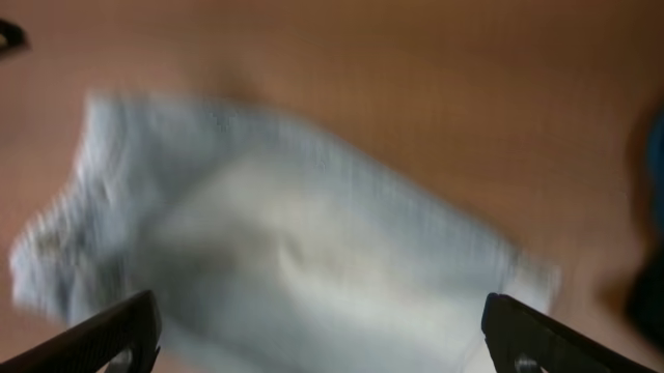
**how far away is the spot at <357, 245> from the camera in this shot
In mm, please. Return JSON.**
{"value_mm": 337}

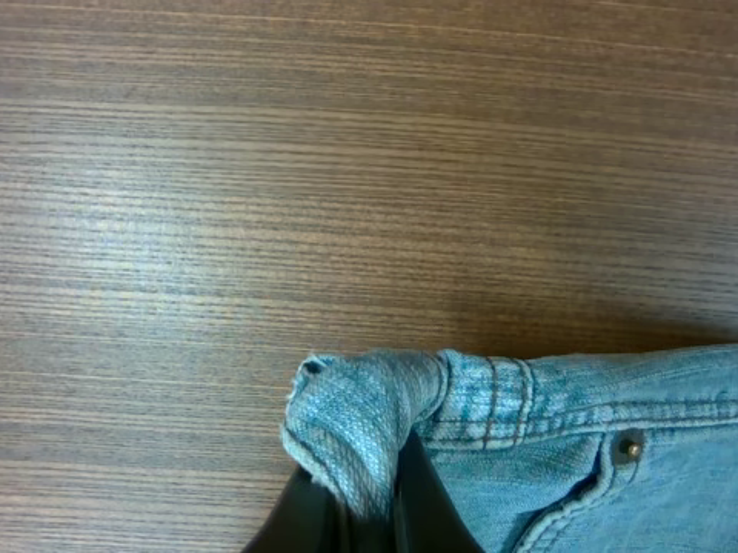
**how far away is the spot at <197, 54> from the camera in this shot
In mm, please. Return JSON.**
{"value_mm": 192}

